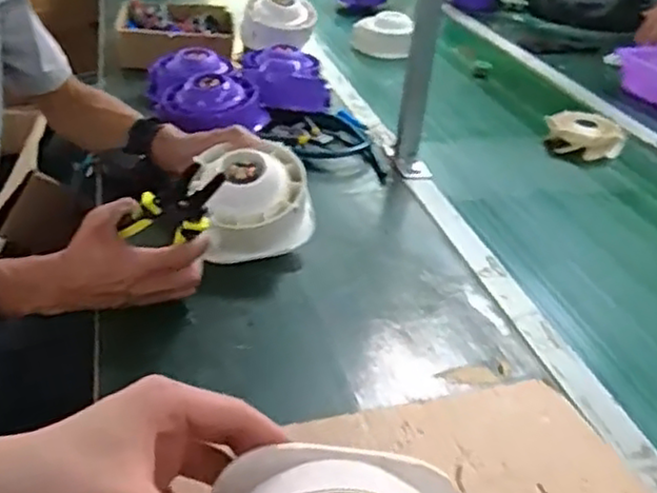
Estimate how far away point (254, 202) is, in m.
0.74
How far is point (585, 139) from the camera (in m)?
1.08
